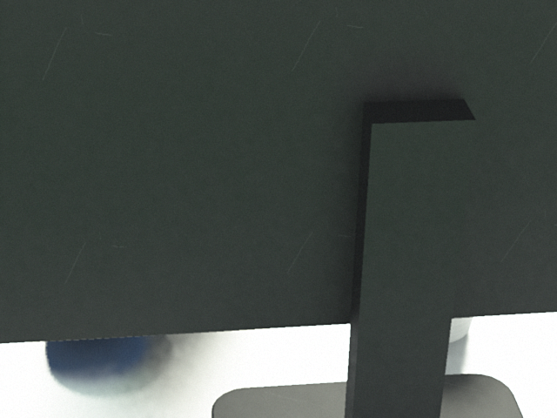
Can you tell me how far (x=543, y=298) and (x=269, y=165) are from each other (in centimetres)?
19.8

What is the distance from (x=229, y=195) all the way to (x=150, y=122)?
0.063 m

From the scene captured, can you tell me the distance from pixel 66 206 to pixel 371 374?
0.205m

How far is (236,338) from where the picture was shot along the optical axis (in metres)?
0.867

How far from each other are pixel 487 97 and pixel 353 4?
0.094m

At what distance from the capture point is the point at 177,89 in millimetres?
577

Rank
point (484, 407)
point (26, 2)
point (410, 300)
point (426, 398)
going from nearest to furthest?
point (26, 2) → point (410, 300) → point (426, 398) → point (484, 407)

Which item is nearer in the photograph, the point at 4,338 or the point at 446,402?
the point at 4,338

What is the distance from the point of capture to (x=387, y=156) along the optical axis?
0.582 meters

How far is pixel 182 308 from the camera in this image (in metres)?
0.652

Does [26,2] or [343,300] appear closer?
[26,2]

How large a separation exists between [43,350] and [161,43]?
1.204 ft

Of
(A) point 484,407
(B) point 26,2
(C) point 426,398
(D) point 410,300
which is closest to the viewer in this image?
(B) point 26,2

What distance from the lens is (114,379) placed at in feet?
2.700

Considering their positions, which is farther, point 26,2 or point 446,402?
point 446,402

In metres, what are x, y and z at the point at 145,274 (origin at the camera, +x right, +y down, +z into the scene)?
(-0.076, 0.038, 0.636)

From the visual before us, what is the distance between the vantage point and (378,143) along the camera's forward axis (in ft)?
1.893

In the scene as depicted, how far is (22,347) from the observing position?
85.4 cm

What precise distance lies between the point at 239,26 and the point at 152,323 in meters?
0.193

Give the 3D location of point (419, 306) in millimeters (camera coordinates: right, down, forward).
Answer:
(81, 56, 637)

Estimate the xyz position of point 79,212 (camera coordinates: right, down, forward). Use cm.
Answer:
(-11.0, 0.2, 61.0)

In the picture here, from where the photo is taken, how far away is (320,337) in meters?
0.869

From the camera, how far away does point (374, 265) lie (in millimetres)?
618
